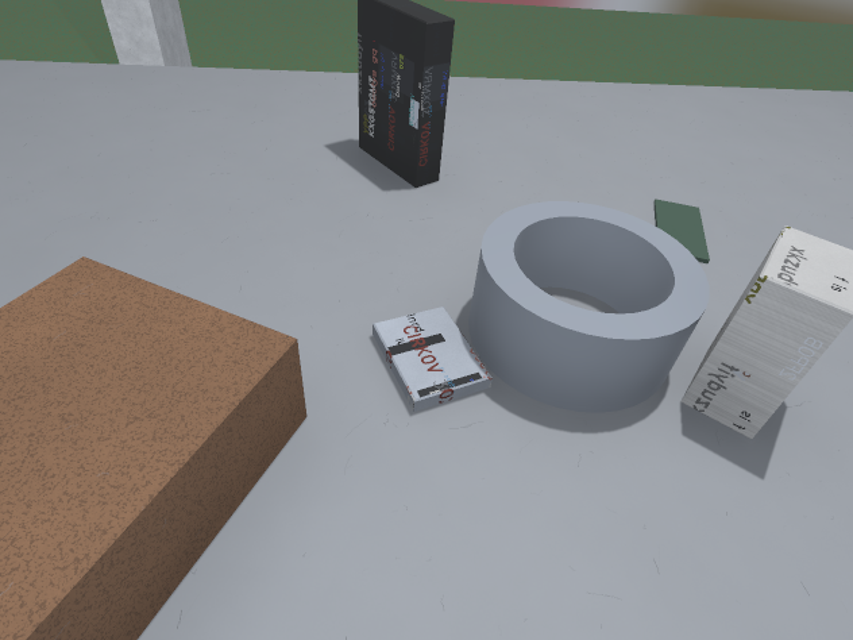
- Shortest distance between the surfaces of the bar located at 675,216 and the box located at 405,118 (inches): 6.2 inches
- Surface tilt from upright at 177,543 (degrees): 0 degrees
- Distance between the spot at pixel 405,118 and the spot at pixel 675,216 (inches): 7.9 inches
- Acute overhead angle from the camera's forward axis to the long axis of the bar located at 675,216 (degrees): 11 degrees
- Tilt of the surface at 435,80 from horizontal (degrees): 90 degrees
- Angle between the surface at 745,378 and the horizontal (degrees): 90 degrees
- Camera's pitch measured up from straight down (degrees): 47 degrees
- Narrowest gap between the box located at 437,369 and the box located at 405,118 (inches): 5.3 inches
